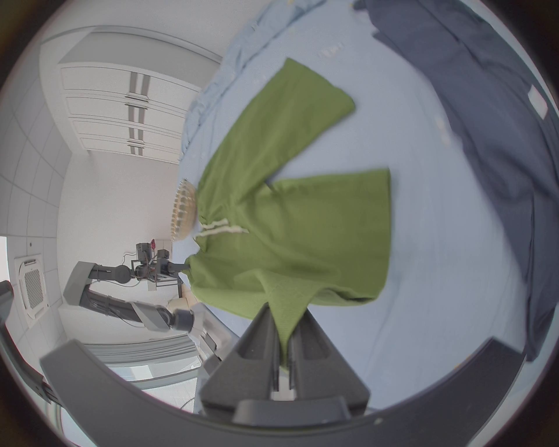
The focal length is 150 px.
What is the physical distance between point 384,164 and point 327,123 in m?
0.096

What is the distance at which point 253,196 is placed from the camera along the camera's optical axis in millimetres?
265

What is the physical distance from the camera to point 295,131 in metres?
0.205

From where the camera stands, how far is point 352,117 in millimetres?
155

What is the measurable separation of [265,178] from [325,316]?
8.83 inches

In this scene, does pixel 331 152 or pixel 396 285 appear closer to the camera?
pixel 396 285

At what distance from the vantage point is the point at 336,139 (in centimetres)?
17.1

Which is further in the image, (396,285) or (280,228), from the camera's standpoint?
(280,228)

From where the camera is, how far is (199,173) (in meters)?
0.594

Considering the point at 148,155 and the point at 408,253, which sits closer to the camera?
the point at 408,253

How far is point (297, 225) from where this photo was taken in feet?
0.628

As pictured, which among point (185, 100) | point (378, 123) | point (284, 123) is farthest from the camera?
point (185, 100)

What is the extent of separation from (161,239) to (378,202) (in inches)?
146.66

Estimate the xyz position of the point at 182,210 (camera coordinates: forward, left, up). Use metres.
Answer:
(0.513, 0.362, 0.051)

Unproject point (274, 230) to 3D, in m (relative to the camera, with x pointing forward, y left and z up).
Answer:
(0.213, 0.005, -0.008)

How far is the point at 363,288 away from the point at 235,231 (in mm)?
236

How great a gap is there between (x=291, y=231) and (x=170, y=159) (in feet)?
8.792

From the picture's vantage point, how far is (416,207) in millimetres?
110

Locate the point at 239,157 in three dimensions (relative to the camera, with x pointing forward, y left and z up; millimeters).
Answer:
(297, 82, 141)

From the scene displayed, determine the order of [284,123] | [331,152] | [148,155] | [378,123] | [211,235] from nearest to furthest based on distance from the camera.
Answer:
[378,123]
[331,152]
[284,123]
[211,235]
[148,155]

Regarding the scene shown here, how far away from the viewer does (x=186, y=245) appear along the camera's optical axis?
66.4 centimetres

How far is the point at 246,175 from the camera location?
0.265 m

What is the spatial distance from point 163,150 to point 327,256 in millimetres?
2529
